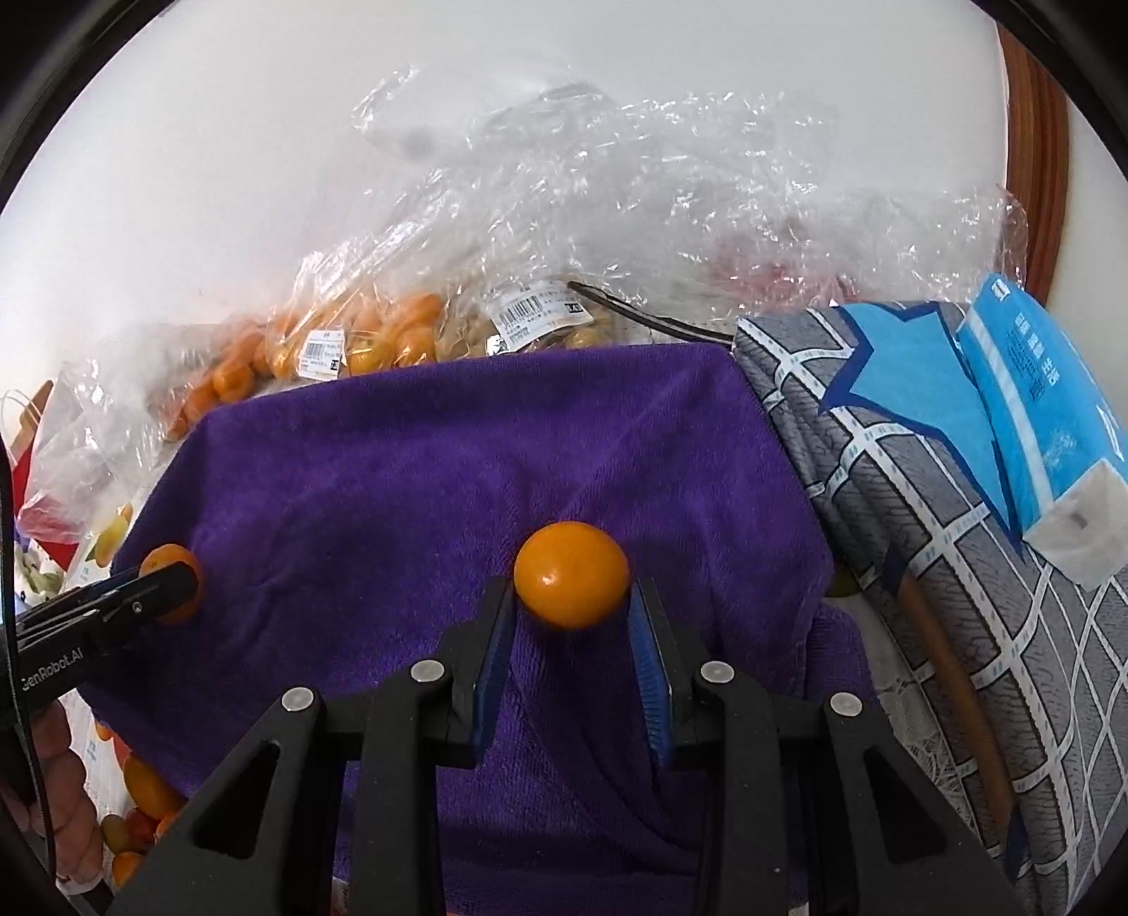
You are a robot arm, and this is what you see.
Check whether the smooth orange fruit seen at <569, 571> measures more than 5 centimetres from side to side. Return a boolean.
False
